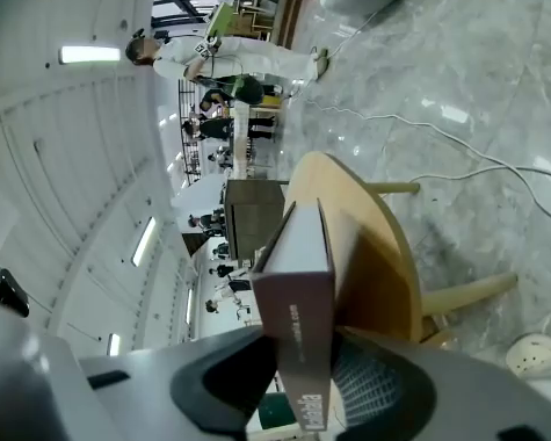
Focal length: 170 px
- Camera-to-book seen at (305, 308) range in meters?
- 0.07 m
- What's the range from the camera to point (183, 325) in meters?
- 3.99 m
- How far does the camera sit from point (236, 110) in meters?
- 2.08 m
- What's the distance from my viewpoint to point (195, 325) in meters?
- 4.21 m
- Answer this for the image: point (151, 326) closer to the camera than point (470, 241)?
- no
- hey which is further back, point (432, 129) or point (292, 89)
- point (292, 89)
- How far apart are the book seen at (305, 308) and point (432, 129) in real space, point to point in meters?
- 0.67 m
